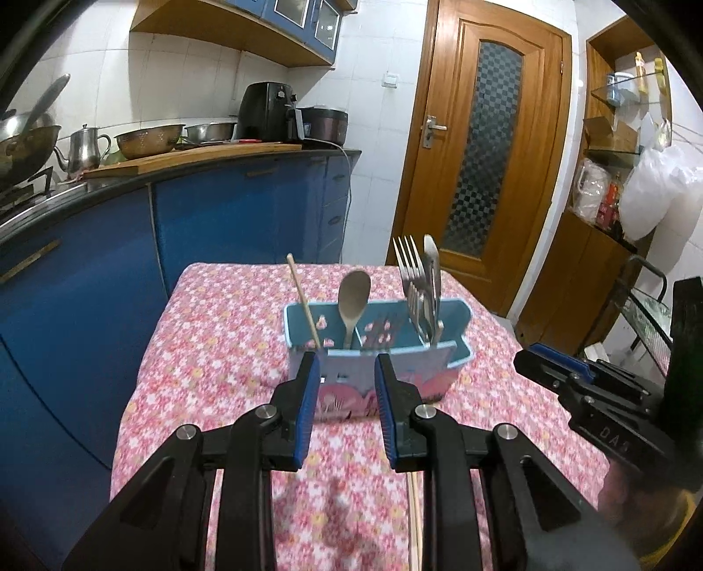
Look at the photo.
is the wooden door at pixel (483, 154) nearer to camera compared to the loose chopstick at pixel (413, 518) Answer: nope
